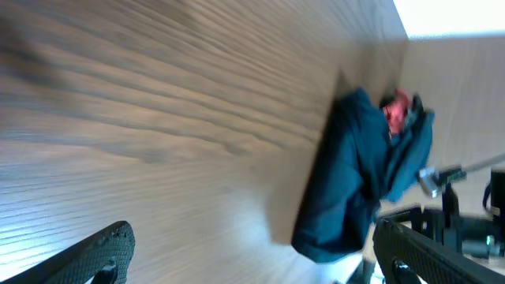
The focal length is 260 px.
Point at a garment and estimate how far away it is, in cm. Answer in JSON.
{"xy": [368, 162], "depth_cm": 41.5}
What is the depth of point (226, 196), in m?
0.251
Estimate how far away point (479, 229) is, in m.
0.352
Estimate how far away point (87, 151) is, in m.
0.145
